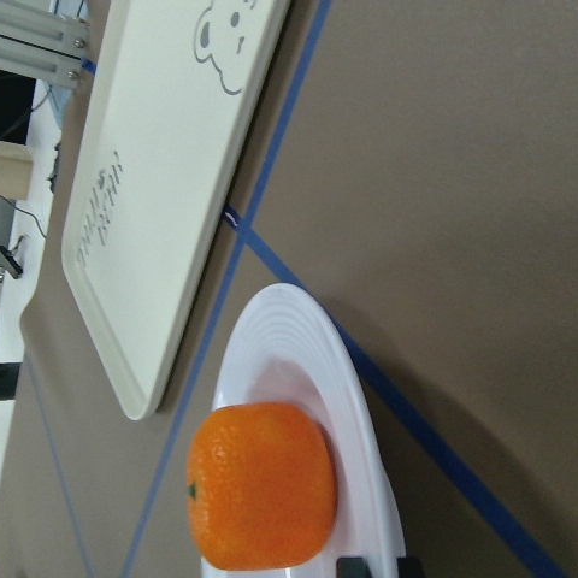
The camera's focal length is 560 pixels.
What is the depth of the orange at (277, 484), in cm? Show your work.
Actual size ≈ 5.3 cm
Opposite edges: (188, 492), (333, 480)
Size in pixels = √((333 − 188)² + (492 − 480)²) = 145 px
Distance from the camera = focal length × actual size ÷ size in pixels = 560 × 5.3 ÷ 145 = 20.5 cm
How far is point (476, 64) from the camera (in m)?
0.210
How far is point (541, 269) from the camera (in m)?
0.187
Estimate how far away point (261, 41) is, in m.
0.300
